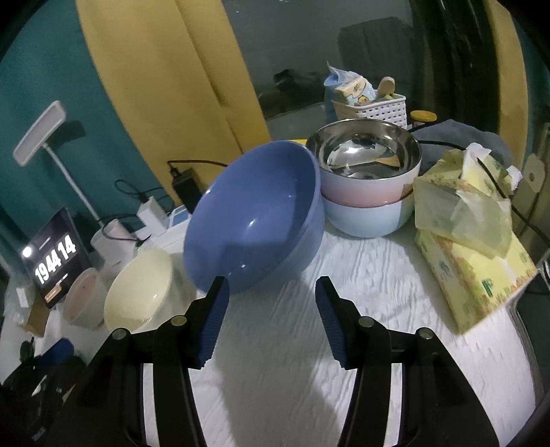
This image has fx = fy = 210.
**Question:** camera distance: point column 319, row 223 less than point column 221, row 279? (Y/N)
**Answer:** N

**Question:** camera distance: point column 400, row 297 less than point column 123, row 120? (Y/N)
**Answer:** Y

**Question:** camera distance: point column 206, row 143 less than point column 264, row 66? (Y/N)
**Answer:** Y

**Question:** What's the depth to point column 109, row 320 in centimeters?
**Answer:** 17.1

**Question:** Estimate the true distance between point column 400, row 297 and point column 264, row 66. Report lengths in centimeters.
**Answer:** 58.9

